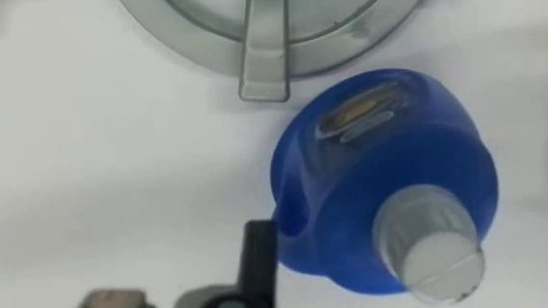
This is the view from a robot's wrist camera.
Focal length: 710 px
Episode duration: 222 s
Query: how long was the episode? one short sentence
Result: The episode lasted 222 s.
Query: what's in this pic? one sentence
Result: A blue bottle with a grey cap sits on a white surface next to a round grey lid-like object with a handle, with dark, blurry gripper parts at the bottom edge.
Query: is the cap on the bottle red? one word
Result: Grey
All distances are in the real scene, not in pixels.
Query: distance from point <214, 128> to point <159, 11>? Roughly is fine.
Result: 2 inches.
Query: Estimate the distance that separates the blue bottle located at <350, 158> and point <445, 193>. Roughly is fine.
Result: 1 inch.
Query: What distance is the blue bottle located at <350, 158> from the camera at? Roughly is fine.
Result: 8 inches.
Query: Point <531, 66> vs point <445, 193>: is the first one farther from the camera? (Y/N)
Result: Y.
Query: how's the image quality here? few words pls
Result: Soft and a bit blurry
